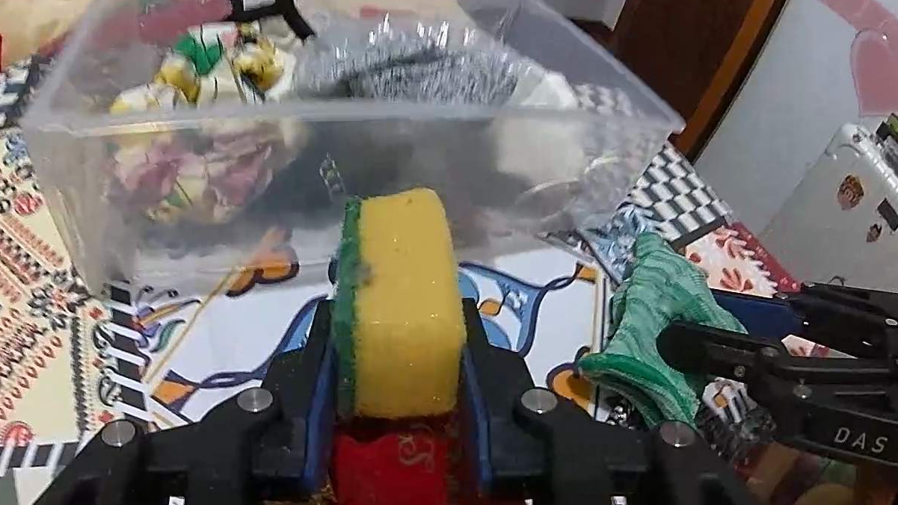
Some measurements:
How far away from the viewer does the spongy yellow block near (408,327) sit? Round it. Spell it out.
Ten centimetres.
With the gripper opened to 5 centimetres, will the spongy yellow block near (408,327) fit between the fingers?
Yep.
